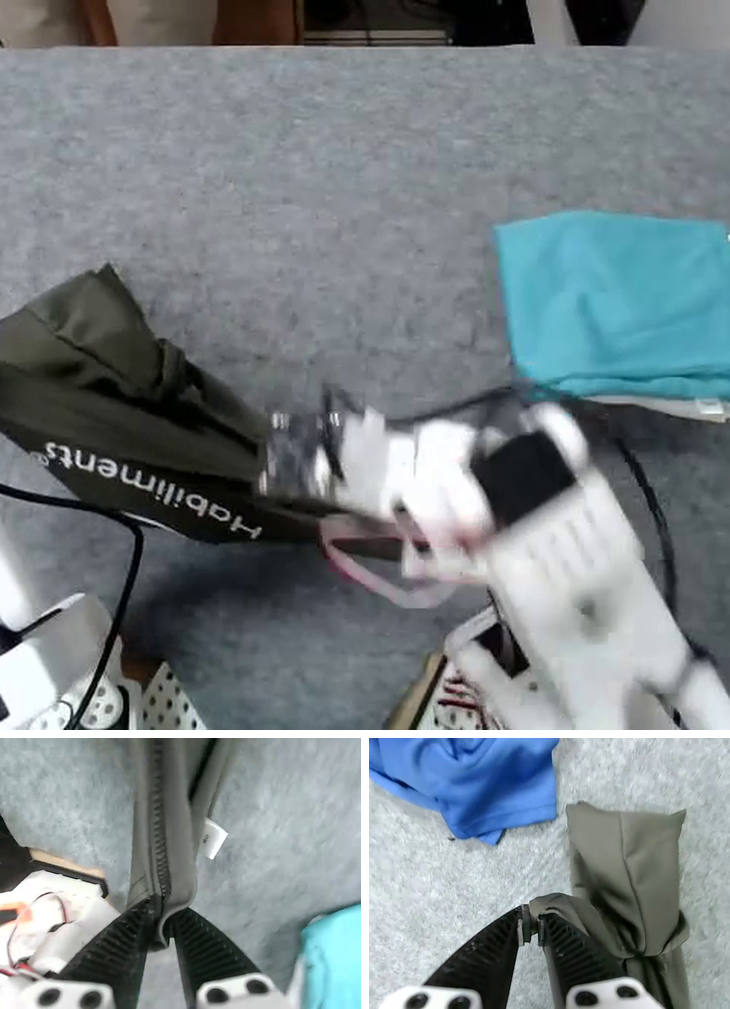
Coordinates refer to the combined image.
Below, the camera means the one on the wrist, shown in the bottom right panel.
(1) Is the crumpled blue shirt at (476, 777) less than 40 cm out from the lens? (yes/no)
Solution: Yes
(2) Could you check which is nearer to the camera, the point at (403, 809) or the point at (578, 942)? Reply in plain English.
Solution: Pretty sure it's the point at (578, 942).
(3) Length of the straight line joining the point at (403, 809) and the crumpled blue shirt at (476, 777)? A rough figure will do. Reply in plain English.
Solution: About 10 cm.
(4) Quick sanity check: the point at (540, 974) more than 50 cm out from the camera? (yes/no)
Solution: No
(5) Depth estimate for the point at (392, 960), please. A rough figure will do. Reply in plain English.
Solution: That's 27 cm.
